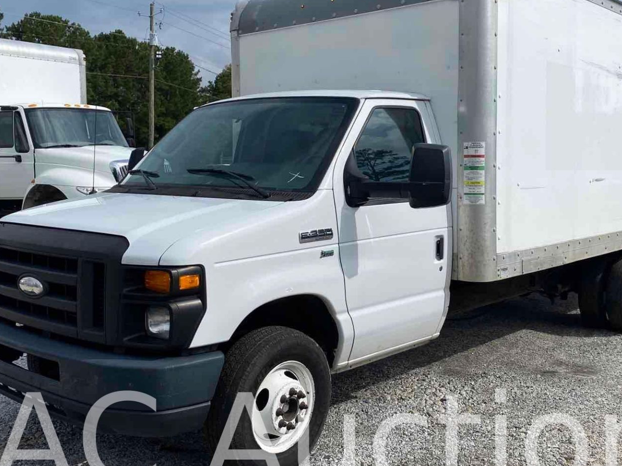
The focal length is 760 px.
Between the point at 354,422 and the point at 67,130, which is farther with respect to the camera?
the point at 67,130

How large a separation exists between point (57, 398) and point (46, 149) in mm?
8802

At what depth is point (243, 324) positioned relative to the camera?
4166 millimetres

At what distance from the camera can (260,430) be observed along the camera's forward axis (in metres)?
4.03

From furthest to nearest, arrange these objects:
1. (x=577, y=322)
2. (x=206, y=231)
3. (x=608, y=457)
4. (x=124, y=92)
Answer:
(x=124, y=92) > (x=577, y=322) > (x=608, y=457) > (x=206, y=231)

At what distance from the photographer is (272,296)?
4.01 metres

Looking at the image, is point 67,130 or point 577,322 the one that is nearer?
point 577,322

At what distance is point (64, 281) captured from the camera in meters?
3.90

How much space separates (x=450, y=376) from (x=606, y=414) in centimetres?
126

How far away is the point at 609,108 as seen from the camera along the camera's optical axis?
670 centimetres

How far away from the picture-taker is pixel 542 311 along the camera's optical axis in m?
8.67

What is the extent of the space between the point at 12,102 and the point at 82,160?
2.07m

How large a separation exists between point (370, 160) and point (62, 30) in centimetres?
5130

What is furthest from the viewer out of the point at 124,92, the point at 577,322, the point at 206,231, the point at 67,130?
the point at 124,92

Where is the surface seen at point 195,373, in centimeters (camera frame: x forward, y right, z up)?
(365, -55, -67)

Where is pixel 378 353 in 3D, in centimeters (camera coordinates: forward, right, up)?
(481, 43, -76)

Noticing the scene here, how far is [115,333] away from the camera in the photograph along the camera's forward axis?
145 inches

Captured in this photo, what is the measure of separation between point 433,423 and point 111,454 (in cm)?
203

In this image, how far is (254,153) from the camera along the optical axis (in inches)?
188

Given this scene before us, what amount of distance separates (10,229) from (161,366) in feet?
4.66

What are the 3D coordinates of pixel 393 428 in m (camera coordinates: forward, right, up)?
(4.93, 0.54, -1.26)

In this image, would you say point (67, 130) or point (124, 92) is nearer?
point (67, 130)

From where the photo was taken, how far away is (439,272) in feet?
16.8
